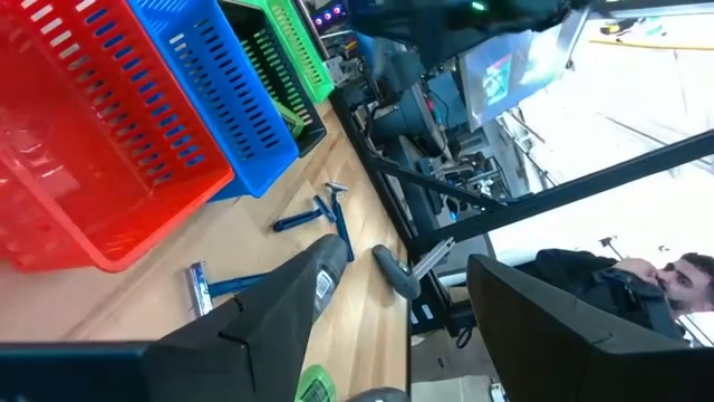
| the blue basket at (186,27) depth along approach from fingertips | 26.5 cm |
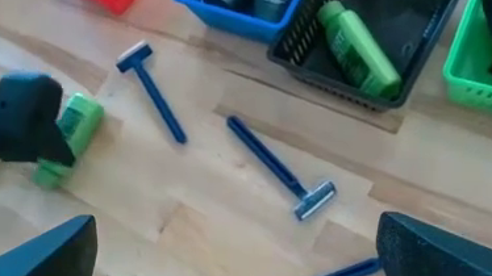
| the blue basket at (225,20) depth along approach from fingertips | 30.7 cm |
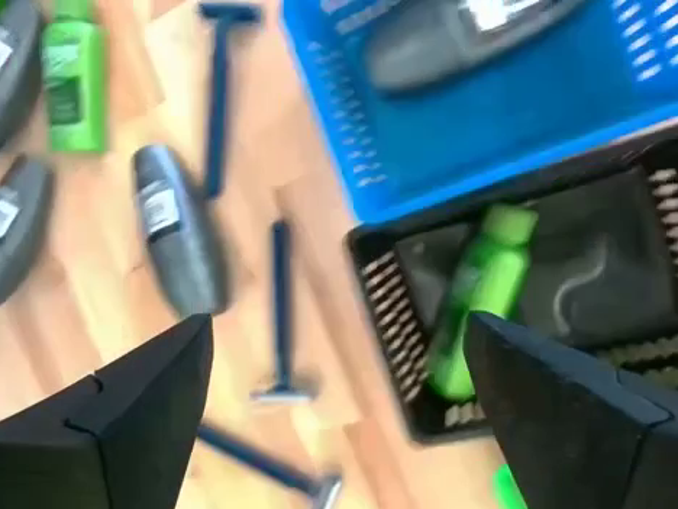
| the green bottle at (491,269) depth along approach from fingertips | 11.3 cm |
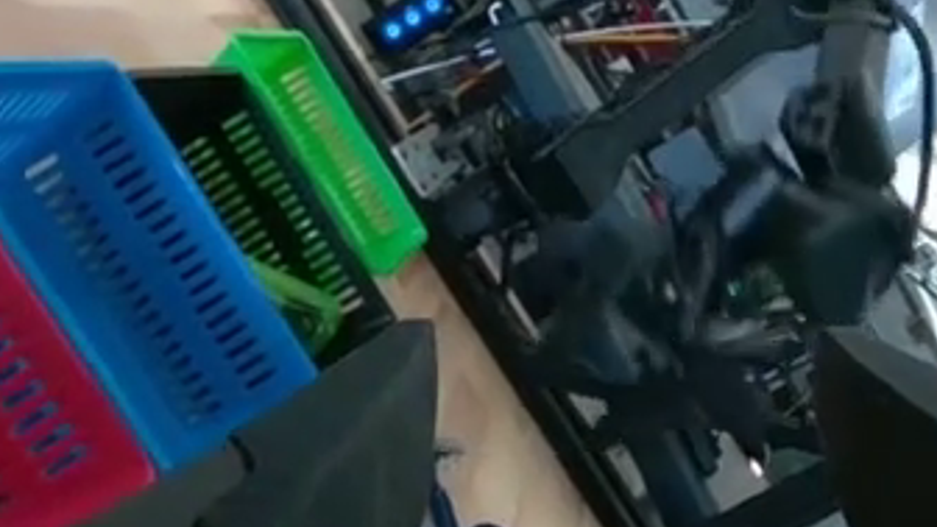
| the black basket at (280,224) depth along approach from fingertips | 36.8 cm |
